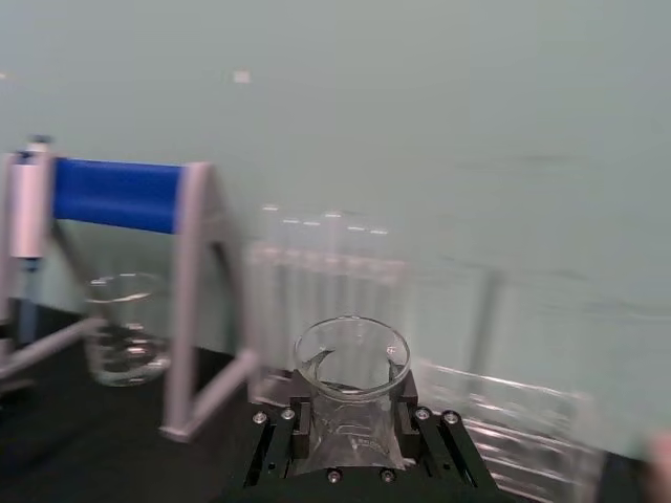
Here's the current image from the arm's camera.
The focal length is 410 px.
**Give me the direct distance from point (329, 45) to point (332, 178). In cm, please. Roughly is fine.**
about 13 cm

**Please report the distance between the lens and point (486, 206). In cm, please. Roughly is fine.**
about 39 cm

**nearer the camera? point (646, 241) or point (567, 374)**
point (646, 241)

**Is the separation between point (375, 272) and the camera under 20 cm?**
no

**So how far away from us is point (329, 45) in this picture in cm? Roughly is fine.**
about 41 cm

**is point (332, 178) further away than 100 cm from cam**
no

